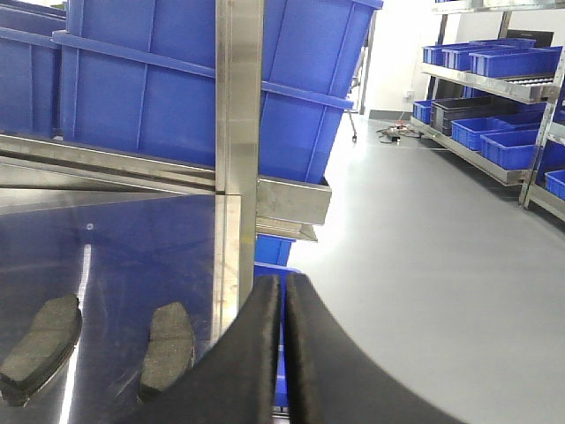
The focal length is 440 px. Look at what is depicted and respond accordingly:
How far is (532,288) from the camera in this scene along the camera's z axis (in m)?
2.00

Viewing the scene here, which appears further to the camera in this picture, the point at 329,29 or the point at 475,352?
the point at 475,352

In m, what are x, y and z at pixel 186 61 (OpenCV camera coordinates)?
(-0.147, -0.213, 0.679)

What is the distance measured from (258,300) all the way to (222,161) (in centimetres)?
56.2

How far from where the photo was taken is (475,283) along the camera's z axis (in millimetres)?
2016

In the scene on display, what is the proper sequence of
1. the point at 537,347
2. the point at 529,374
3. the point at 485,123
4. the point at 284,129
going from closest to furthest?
the point at 284,129
the point at 529,374
the point at 537,347
the point at 485,123

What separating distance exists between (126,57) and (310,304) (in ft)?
2.13

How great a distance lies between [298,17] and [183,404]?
0.68 metres

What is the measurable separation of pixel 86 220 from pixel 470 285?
1858 mm

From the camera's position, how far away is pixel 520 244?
2.41 metres

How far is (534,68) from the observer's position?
10.128ft

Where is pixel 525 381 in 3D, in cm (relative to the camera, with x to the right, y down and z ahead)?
(81.8, 61.1, 146.9)

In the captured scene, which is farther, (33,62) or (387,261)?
(387,261)

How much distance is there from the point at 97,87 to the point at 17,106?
0.522ft

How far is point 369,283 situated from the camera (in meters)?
1.97

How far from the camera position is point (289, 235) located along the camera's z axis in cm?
78.5

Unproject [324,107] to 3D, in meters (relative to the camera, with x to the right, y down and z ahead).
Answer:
(0.071, -0.151, 0.723)

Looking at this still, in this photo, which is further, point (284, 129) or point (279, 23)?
point (284, 129)

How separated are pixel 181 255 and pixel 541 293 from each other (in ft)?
6.50

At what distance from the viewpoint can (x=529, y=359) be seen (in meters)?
1.56

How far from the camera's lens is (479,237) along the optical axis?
2468mm

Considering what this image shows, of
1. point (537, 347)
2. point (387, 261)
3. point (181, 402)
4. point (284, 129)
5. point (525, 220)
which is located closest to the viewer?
point (181, 402)

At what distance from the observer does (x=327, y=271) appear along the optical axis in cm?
203.5
